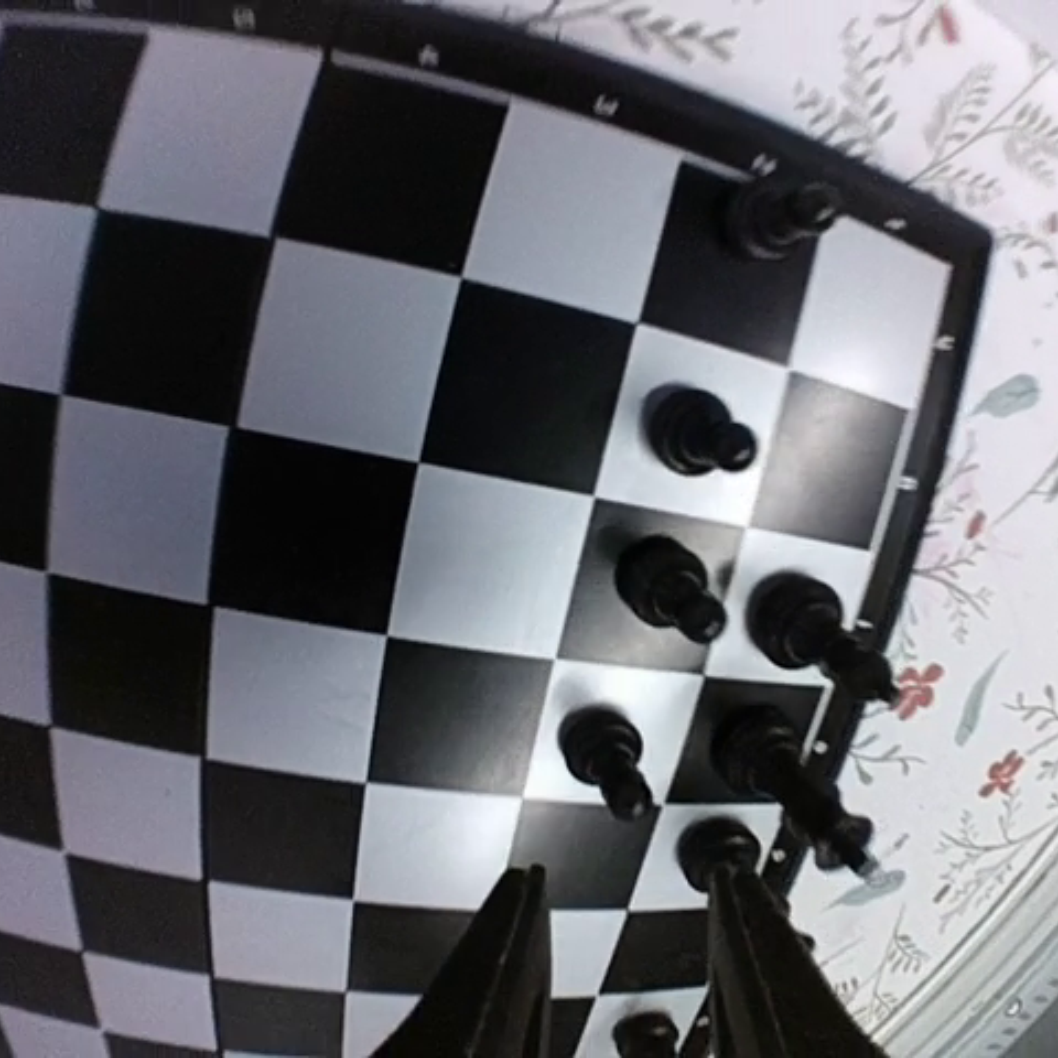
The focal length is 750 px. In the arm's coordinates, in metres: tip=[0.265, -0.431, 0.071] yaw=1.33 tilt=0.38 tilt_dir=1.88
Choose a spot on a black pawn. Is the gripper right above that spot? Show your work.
Black pawn: at (662, 578)
Spot straight below the gripper: (546, 723)
Offset right in the image ≈ 0.020 m
Offset up in the image ≈ 0.030 m
Image right, in the arm's axes = (cos(yaw), sin(yaw)) = (cos(1.33), sin(1.33)) = (0.238, 0.971)
Image up, in the arm's axes = (-sin(yaw), cos(yaw)) = (-0.971, 0.238)
Move = offset right × image right + offset up × image up = 0.020 × (0.238, 0.971) + 0.030 × (-0.971, 0.238) = (-0.024, 0.027) m
New position = tip + move = (0.265, -0.431) + (-0.024, 0.027) = (0.241, -0.404) m
Distance to move = √((-0.024)² + 0.027²) = 0.036 m
Lined up (within 0.02 m)? 0.036 ≥ 0.02, so no
